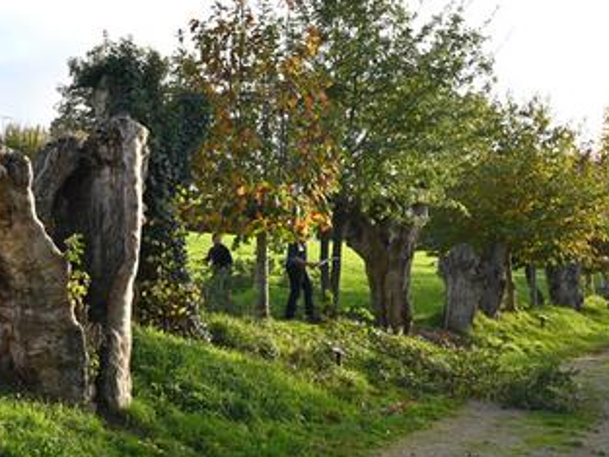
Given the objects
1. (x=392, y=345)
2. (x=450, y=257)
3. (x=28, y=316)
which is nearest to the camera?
(x=28, y=316)

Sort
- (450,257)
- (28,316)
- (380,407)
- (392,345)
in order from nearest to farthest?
(28,316), (380,407), (392,345), (450,257)

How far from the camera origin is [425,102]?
21641mm

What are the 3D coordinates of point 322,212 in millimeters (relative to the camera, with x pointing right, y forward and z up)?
(324, 19020, 300)

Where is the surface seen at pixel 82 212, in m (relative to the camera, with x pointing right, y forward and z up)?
(-3.01, 12.80, 0.21)

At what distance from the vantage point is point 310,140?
18841 millimetres

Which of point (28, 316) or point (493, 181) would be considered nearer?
point (28, 316)

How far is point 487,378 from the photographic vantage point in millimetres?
20069

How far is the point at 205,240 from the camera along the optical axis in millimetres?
39947

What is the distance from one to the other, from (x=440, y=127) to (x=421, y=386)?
5960 mm

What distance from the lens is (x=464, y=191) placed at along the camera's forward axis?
31.8 metres

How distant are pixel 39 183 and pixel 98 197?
88cm

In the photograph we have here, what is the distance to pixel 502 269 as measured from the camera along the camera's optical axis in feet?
109

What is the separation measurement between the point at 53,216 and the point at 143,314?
135 inches

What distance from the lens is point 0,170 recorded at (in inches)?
416

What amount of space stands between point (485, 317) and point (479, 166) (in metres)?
4.85

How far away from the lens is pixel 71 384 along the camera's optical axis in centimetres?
1137

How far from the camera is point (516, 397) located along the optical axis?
1906cm

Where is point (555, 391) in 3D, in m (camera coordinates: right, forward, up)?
(4.84, 19.09, -3.18)

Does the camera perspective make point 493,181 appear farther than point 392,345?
Yes

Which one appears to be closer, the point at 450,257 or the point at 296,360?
the point at 296,360

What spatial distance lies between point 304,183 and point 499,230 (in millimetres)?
13845

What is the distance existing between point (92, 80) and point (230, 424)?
12.8 metres
